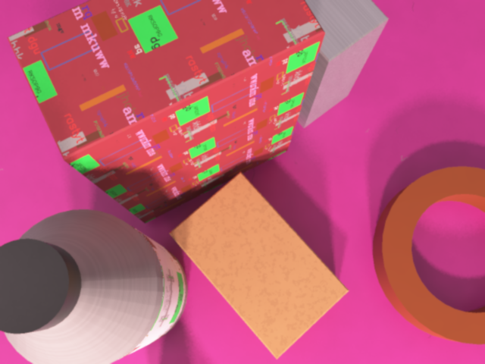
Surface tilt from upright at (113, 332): 31 deg
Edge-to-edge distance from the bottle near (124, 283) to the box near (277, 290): 0.3 inches
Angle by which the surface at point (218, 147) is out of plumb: 0 deg
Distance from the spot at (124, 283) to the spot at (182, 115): 2.8 inches
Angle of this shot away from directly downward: 13 deg
